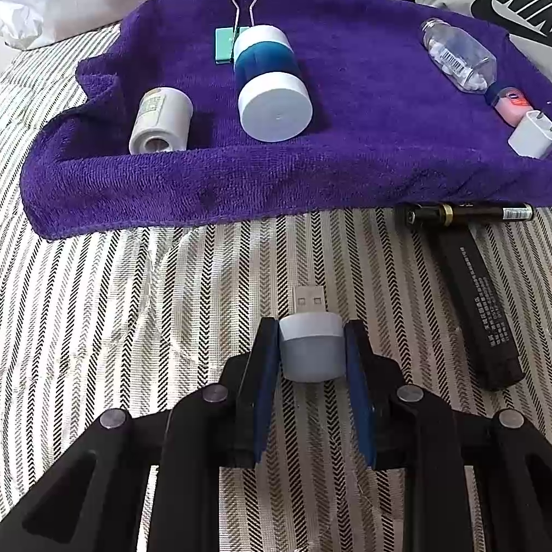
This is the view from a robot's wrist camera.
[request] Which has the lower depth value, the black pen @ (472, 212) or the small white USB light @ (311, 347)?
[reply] the small white USB light
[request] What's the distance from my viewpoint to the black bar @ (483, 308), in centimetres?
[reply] 13.0 cm
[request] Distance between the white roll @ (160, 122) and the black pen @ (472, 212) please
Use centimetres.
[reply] 15.0 cm
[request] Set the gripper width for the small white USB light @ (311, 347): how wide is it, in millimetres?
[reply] 21 mm
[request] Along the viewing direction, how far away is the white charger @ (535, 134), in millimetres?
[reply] 178 mm
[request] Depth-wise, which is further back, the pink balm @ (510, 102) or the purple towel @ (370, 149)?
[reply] the pink balm
